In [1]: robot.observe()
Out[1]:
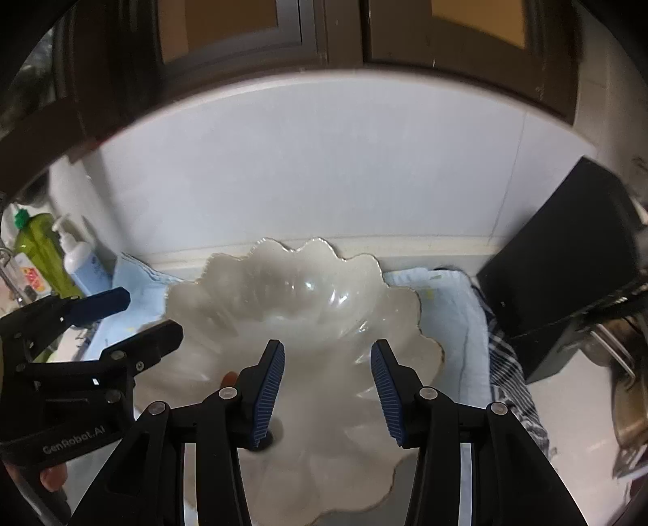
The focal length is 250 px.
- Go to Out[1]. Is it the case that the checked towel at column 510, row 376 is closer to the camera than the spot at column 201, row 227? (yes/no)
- yes
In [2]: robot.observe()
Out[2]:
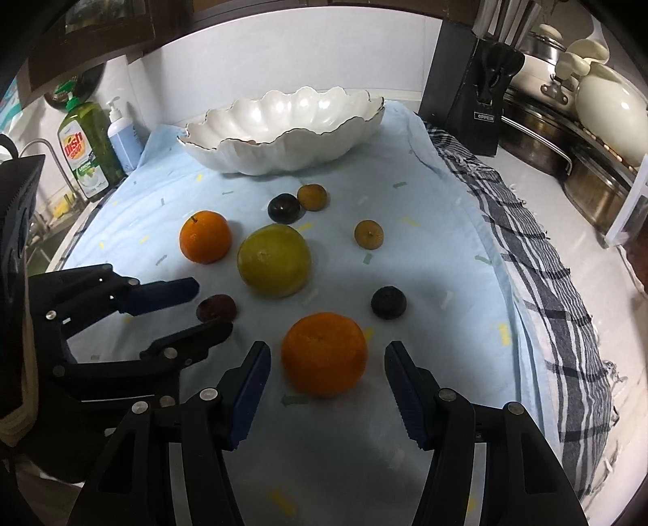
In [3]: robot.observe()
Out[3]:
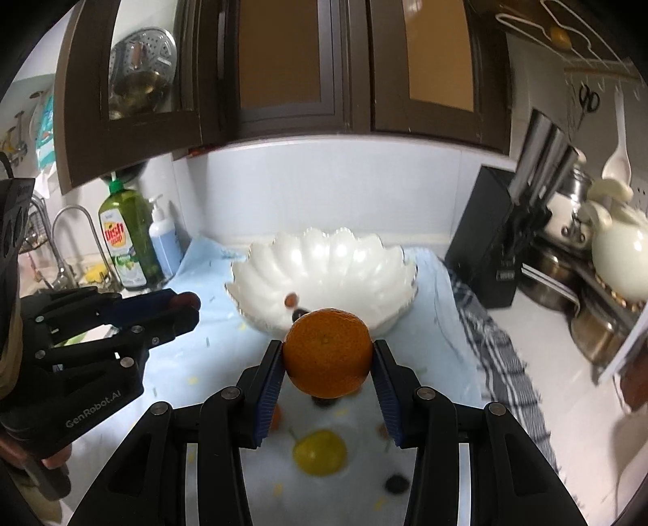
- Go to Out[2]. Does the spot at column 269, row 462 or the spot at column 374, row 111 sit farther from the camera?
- The spot at column 374, row 111 lies farther out.
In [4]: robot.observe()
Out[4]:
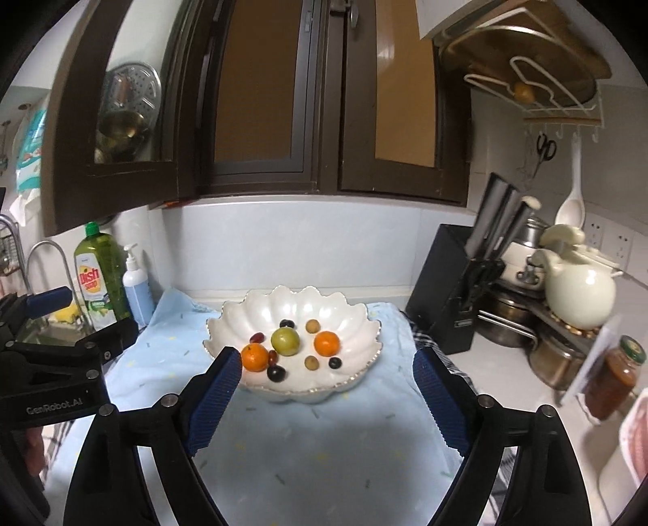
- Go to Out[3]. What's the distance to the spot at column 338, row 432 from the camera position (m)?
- It's roughly 0.217 meters from the lens.
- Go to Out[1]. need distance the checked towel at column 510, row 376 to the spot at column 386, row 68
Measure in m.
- My estimate is 0.361 meters.
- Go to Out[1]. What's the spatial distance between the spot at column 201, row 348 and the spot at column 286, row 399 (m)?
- The distance is about 0.111 meters.
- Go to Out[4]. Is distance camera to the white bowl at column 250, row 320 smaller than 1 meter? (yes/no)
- yes
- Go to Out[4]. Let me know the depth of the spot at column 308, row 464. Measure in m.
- About 0.226 meters.
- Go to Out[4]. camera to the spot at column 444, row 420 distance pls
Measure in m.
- Looks like 0.078 meters.
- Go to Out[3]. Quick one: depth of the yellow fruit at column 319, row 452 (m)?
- 0.169 meters.
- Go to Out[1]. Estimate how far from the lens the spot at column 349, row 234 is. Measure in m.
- The camera is 0.294 meters from the spot at column 349, row 234.
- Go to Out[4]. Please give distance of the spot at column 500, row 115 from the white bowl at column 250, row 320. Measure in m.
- Roughly 0.743 meters.
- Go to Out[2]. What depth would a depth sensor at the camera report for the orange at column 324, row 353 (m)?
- It's roughly 0.110 meters from the lens.
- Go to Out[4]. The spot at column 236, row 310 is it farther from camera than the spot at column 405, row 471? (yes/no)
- yes
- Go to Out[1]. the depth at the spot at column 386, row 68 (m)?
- It's 0.195 meters away.
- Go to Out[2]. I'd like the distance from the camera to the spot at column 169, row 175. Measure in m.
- Around 0.317 meters.
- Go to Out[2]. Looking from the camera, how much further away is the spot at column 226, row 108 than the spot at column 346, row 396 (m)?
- 0.253 meters behind.
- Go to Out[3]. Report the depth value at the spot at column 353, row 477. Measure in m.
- The spot at column 353, row 477 sits about 0.175 meters away.
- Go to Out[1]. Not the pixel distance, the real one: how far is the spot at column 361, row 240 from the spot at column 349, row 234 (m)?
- That's roughly 0.017 meters.
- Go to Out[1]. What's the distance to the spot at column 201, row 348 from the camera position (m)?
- Maybe 0.244 meters.
